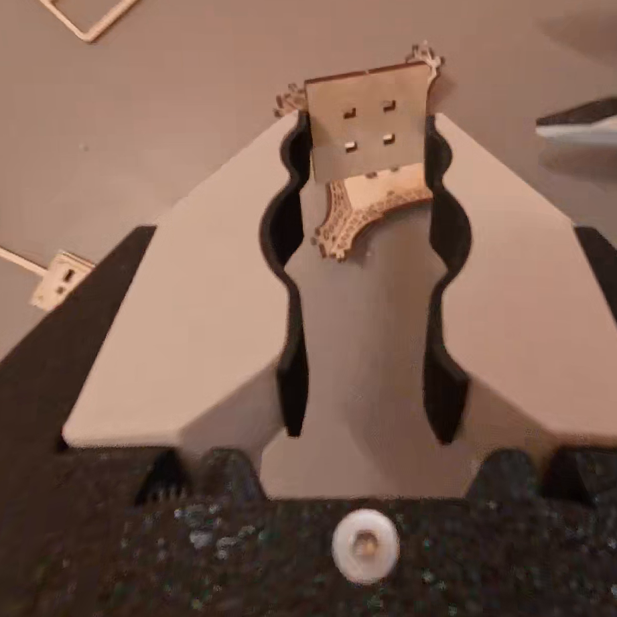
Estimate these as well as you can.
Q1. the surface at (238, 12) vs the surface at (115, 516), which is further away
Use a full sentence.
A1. Seen from the camera, of the surface at (238, 12) and the surface at (115, 516) the further one is the surface at (238, 12).

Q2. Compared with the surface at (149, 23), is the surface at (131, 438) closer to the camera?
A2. Yes.

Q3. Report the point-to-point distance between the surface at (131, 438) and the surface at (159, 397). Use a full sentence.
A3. The distance from the surface at (131, 438) to the surface at (159, 397) is 5 mm.

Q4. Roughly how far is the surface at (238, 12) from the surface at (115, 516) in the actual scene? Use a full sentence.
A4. Taking depth into account, the surface at (238, 12) and the surface at (115, 516) are 236 mm apart.

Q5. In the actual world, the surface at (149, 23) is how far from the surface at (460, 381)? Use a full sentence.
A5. The surface at (149, 23) and the surface at (460, 381) sit about 241 mm from each other.

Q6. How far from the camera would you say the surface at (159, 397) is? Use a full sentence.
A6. The camera sees the surface at (159, 397) at a depth of 74 mm.

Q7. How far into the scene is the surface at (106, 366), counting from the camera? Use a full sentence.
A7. The camera sees the surface at (106, 366) at a depth of 78 mm.

